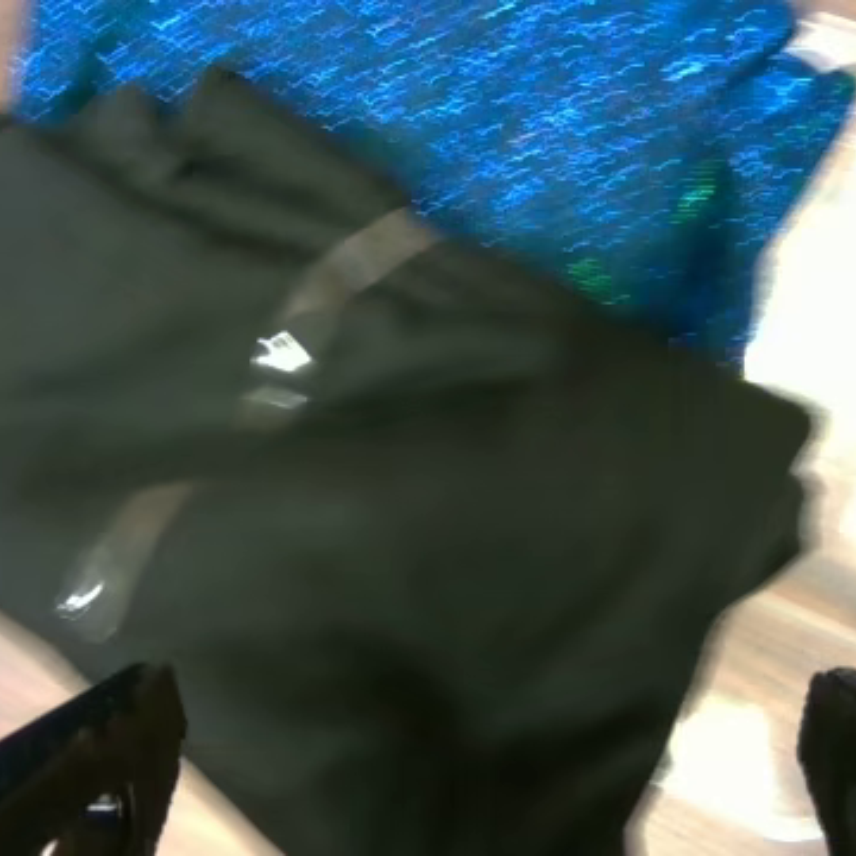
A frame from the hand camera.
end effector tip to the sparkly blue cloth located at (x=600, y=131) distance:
14.9 centimeters.
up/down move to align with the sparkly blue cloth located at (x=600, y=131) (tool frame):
Up: 5.8 centimeters.
